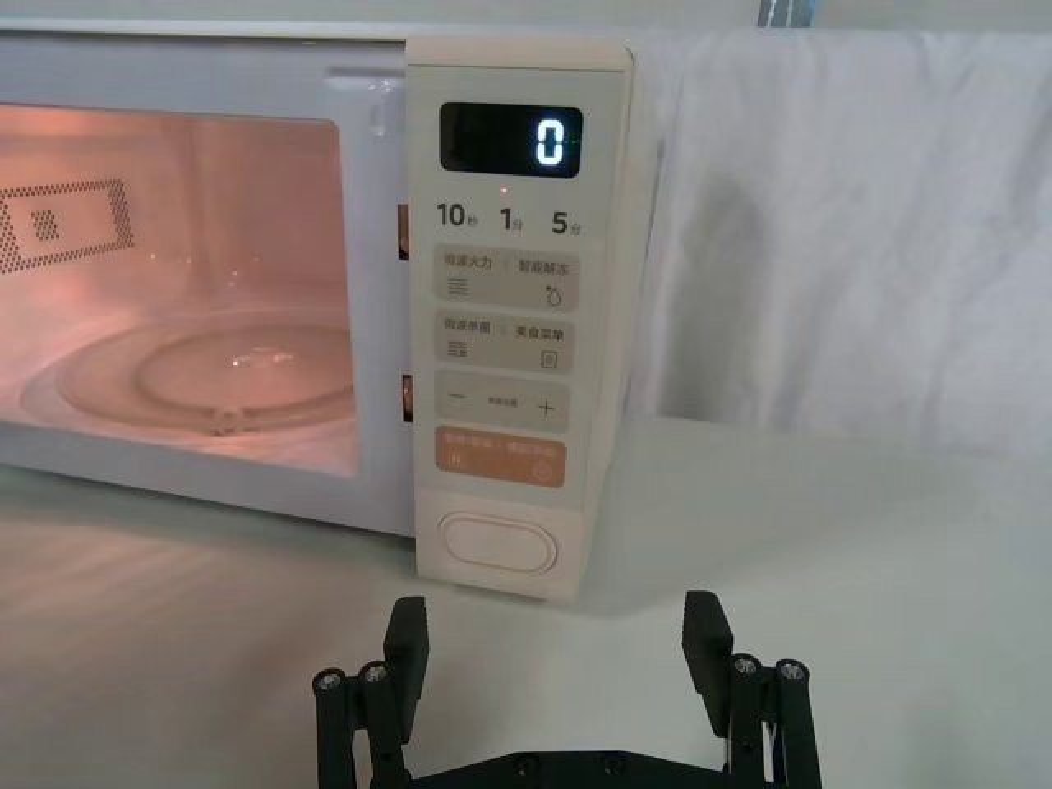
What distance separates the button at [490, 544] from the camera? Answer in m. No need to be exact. 0.30 m
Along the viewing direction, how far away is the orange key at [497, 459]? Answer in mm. 285 mm
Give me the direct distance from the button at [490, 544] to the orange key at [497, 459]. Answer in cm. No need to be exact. 5 cm
